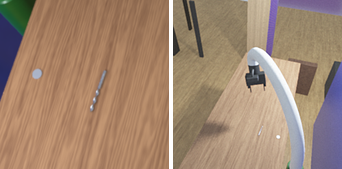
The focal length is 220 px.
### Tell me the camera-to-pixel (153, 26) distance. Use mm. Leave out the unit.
364

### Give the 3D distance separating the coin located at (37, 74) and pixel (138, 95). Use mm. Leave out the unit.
179

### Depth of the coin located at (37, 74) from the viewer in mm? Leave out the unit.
388

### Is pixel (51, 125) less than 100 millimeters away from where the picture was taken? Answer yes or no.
No

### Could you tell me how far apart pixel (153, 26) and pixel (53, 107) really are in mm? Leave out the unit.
213

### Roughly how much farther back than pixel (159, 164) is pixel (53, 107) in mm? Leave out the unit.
68

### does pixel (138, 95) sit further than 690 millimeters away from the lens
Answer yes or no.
No

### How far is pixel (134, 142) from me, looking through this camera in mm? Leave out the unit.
310

